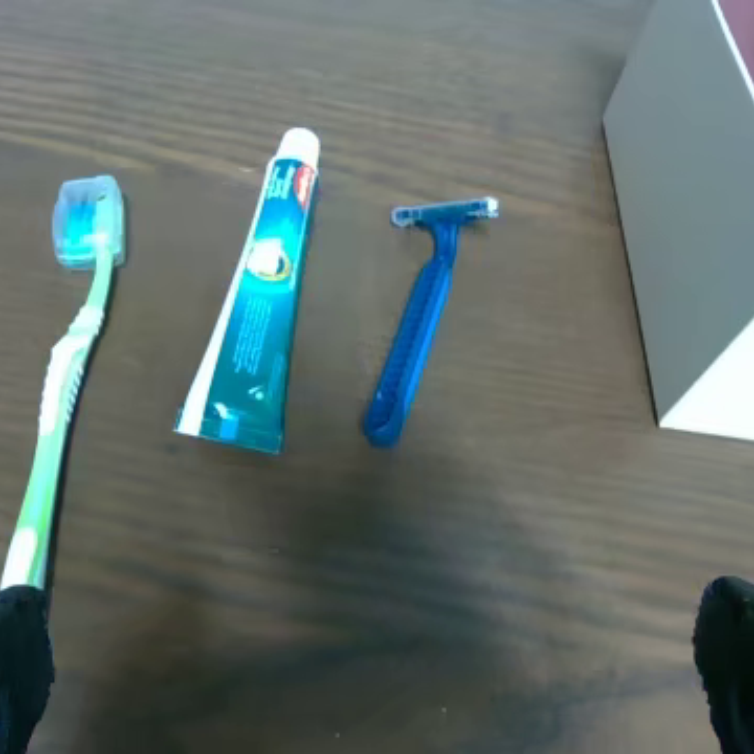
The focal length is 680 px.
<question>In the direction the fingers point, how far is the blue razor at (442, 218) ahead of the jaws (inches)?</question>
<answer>Roughly 8.5 in ahead of the tips.</answer>
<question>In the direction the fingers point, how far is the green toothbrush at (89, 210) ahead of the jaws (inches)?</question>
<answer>Roughly 7.4 in ahead of the tips.</answer>
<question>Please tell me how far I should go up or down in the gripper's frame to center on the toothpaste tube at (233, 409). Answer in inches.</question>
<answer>It's 1.3 in down in the gripper's frame.</answer>
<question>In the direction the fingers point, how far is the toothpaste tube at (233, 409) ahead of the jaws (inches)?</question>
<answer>Roughly 4.8 in ahead of the tips.</answer>
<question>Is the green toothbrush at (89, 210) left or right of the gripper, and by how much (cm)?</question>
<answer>10.2 cm left, approximately.</answer>
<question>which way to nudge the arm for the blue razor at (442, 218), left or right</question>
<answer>The blue razor at (442, 218)? right.</answer>
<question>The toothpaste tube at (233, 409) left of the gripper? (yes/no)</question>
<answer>Yes</answer>
